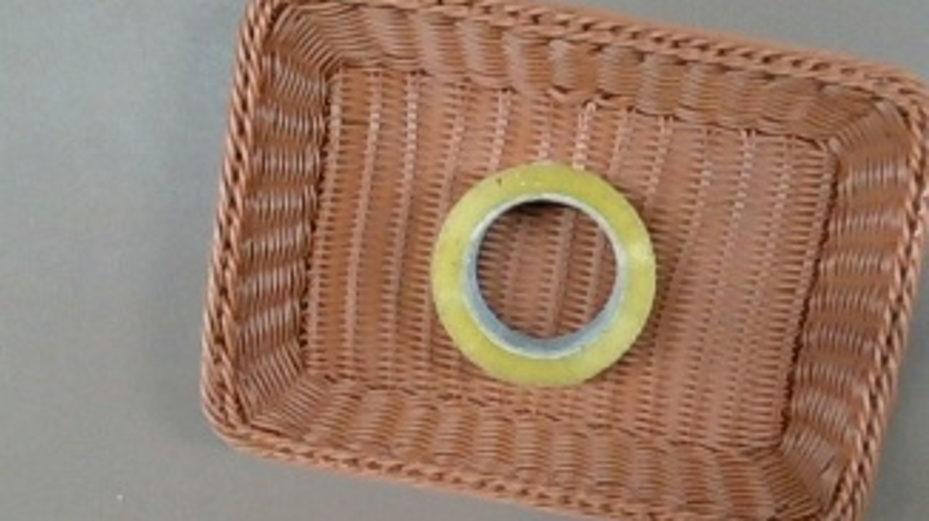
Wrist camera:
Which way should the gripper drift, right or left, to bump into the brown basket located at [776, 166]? Right
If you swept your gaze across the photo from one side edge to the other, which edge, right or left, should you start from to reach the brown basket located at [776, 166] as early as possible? Right
